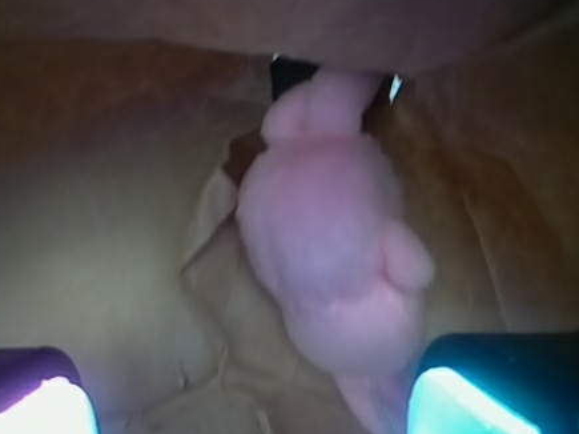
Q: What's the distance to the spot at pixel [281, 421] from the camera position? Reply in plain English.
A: The spot at pixel [281, 421] is at a depth of 5.0 in.
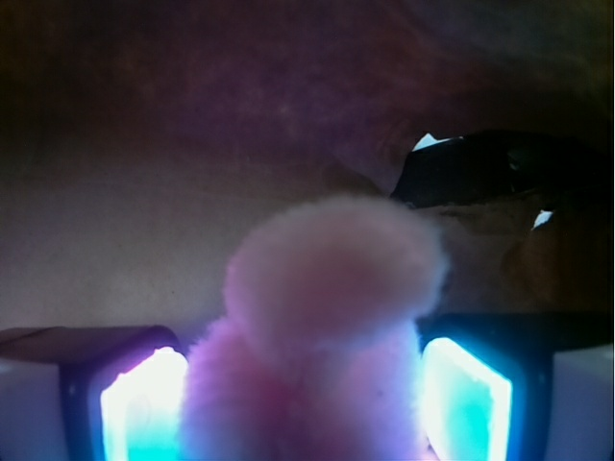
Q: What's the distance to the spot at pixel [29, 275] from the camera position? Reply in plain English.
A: The spot at pixel [29, 275] is at a depth of 2.5 in.
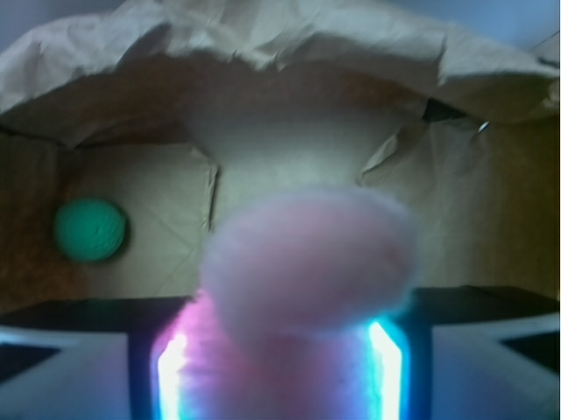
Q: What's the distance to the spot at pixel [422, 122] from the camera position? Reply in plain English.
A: The spot at pixel [422, 122] is at a depth of 7.2 in.
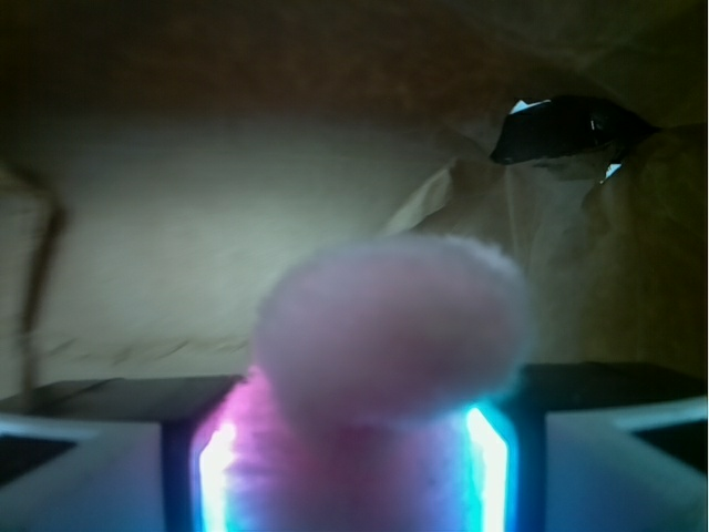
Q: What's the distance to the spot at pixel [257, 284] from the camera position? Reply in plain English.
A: The spot at pixel [257, 284] is at a depth of 4.5 in.
